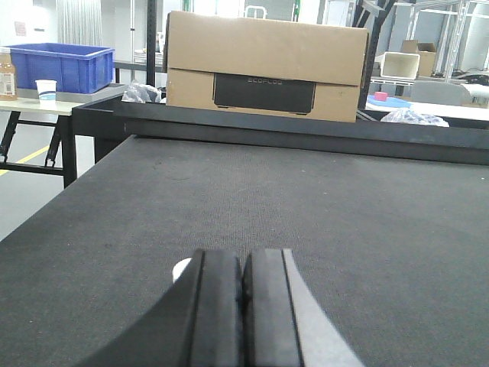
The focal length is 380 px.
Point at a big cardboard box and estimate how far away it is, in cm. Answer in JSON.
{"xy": [263, 64], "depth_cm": 88.4}
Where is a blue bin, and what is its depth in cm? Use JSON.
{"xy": [65, 64], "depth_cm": 144.0}
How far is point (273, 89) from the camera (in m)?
0.908
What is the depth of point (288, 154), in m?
0.871
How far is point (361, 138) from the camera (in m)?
0.933
